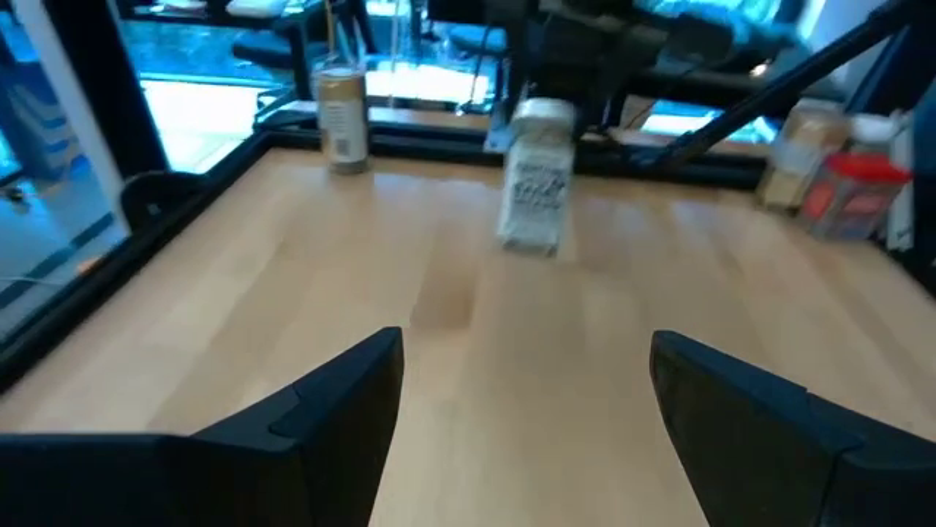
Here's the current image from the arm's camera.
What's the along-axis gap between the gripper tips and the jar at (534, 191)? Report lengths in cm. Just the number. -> 21.6
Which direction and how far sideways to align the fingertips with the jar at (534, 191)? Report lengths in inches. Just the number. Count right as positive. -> 1.2
